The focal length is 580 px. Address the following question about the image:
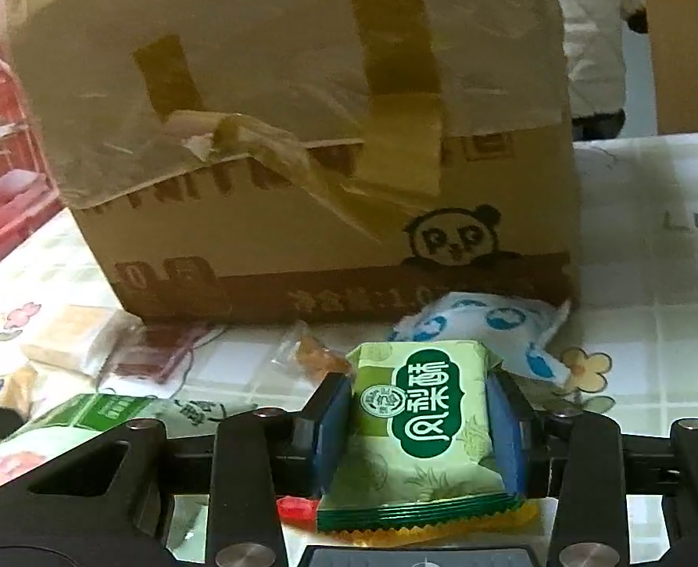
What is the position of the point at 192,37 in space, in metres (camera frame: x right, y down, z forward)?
(-0.073, -0.109, 0.242)

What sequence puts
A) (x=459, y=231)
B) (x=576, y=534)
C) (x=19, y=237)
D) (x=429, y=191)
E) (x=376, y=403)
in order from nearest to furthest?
(x=576, y=534) < (x=376, y=403) < (x=429, y=191) < (x=459, y=231) < (x=19, y=237)

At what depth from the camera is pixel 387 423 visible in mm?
127

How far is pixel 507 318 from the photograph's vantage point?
23.4cm

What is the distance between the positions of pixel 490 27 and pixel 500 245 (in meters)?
0.101

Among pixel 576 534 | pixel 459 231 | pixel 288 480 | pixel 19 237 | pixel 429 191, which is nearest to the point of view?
pixel 576 534

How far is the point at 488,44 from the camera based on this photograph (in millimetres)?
208

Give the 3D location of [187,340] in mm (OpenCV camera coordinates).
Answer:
(-101, 36, 353)

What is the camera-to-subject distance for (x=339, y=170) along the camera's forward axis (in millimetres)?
259

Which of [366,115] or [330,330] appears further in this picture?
[330,330]

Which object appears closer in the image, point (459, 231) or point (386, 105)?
point (386, 105)

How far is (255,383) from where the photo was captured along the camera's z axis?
1.010ft

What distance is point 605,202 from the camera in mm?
345

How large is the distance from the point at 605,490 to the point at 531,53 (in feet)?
0.603

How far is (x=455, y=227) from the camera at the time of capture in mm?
263

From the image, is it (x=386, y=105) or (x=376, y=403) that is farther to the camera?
(x=386, y=105)

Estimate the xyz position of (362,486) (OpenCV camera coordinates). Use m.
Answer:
(0.002, 0.043, 0.118)

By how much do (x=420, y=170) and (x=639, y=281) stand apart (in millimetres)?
149

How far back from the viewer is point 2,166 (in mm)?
948

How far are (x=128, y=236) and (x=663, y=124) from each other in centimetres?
56.8

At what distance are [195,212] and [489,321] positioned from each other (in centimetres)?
16.7

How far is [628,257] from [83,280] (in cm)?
43.9

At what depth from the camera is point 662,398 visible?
21.3 centimetres
